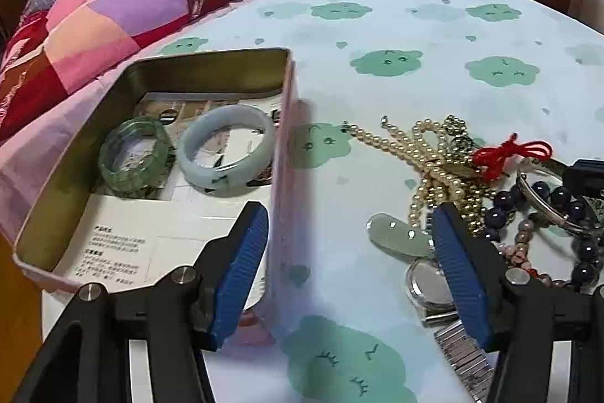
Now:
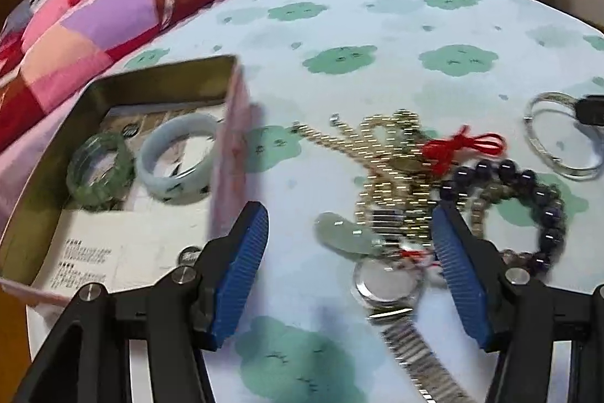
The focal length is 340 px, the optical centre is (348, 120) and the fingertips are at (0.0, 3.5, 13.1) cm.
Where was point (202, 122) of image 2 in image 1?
[247, 114]
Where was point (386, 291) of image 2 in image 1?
[438, 294]
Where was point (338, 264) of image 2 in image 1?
[391, 265]
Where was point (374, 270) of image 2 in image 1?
[427, 272]
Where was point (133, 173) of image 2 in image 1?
[172, 161]
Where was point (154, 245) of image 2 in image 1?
[193, 238]
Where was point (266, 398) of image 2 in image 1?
[313, 399]
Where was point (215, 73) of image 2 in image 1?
[259, 66]
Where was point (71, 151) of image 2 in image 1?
[105, 133]
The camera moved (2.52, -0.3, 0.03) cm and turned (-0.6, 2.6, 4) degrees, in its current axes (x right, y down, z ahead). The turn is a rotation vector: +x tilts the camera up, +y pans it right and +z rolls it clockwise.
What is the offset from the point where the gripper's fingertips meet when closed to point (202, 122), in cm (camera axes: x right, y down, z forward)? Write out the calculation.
Match in image 1: (247, 114)
Lens distortion: too large to triangulate
Estimated depth: about 24.2 cm
Right of the camera: about -11.1 cm
Down from the camera: about 0.1 cm
Offset = (right, down, depth) - fingertips = (-11.1, 0.1, 24.2) - (0.0, 3.5, 13.1) = (-11.1, -3.4, 11.1) cm
Between the fingers? no
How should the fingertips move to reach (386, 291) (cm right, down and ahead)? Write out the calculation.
Match in image 1: (438, 294)
Lens distortion: too large to triangulate
Estimated depth: about 14.8 cm
Right of the camera: about 1.8 cm
Down from the camera: about 8.2 cm
Offset = (right, down, depth) - fingertips = (1.8, 8.2, 14.8) - (0.0, 3.5, 13.1) = (1.8, 4.7, 1.7) cm
Between the fingers? no
